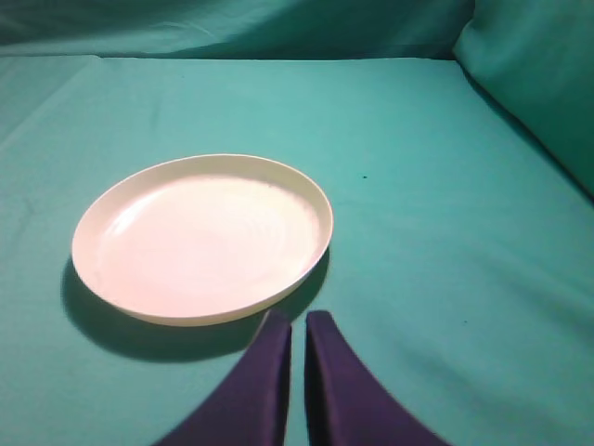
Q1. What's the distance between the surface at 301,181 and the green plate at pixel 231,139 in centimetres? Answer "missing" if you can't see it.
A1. missing

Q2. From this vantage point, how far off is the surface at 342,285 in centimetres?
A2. 31

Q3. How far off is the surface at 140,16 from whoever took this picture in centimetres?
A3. 67

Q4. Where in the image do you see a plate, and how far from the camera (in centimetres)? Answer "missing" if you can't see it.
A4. 200,238, 35 cm

